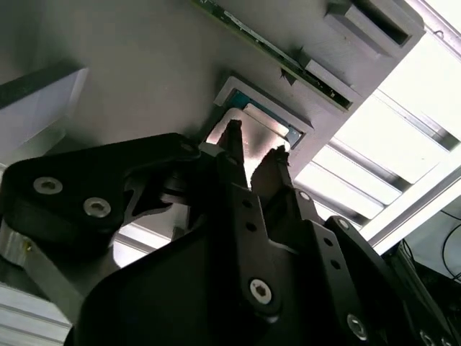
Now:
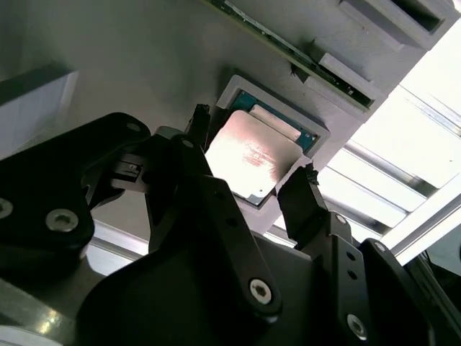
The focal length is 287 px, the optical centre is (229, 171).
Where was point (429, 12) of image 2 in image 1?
[399, 28]
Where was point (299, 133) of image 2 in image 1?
[287, 130]
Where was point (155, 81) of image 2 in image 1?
[158, 80]
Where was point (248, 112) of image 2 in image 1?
[242, 109]
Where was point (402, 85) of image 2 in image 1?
[381, 90]
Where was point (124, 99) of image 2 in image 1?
[129, 95]
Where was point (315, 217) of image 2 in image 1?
moved
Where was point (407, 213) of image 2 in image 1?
[384, 206]
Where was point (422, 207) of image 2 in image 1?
[398, 200]
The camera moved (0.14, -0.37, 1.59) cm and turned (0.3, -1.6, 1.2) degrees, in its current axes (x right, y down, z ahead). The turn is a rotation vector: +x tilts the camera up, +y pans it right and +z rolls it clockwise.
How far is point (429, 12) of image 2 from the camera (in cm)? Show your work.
Same point in image 1: (399, 28)
Lens distortion: small
Corrected for the turn = (399, 28) rotated by (-0.3, 1.6, -1.2) degrees = (406, 24)
Shift in x = 406 − 429 = -23 px
Pixels from centre = 406 − 229 = 177 px
Depth = (focal length × move right − pixels from centre × move ahead) ÷ shift = (287 × 0.14 − 177 × 1.59) ÷ (-23) = (40.18 − 281.43) ÷ (-23) = -241.25 ÷ (-23) = 10.5 cm
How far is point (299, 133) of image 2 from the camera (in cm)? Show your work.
Same point in image 1: (287, 130)
Lens distortion: small
Corrected for the turn = (287, 130) rotated by (-0.3, 1.6, -1.2) degrees = (294, 130)
Shift in x = 294 − 299 = -5 px, too small to triangulate
Estimated depth ≈ 14.4 cm
